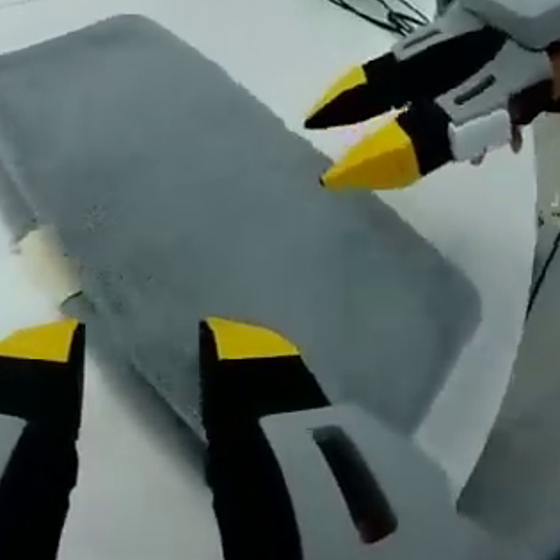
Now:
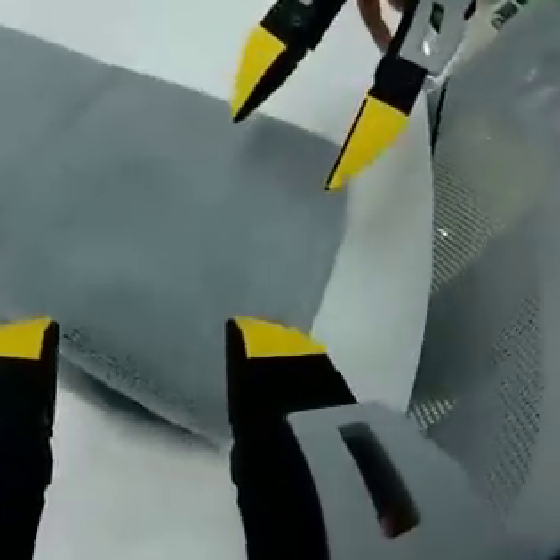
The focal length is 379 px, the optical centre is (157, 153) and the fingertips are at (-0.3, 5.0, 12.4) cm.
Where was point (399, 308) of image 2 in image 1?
[467, 438]
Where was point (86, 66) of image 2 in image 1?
[254, 109]
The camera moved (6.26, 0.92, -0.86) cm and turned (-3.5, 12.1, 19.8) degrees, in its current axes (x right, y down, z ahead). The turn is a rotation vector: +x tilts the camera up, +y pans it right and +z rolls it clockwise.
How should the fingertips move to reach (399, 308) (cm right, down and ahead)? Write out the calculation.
Match in image 1: (467, 438)
Lens distortion: too large to triangulate
Depth by eye ≈ 15.9 cm
Right of the camera ≈ 12.9 cm
Down from the camera ≈ 8.3 cm
Offset = (right, down, depth) - fingertips = (12.9, 8.3, 15.9) - (-0.3, 5.0, 12.4) = (13.2, 3.3, 3.5) cm
Would the fingertips close on that exact spot? no
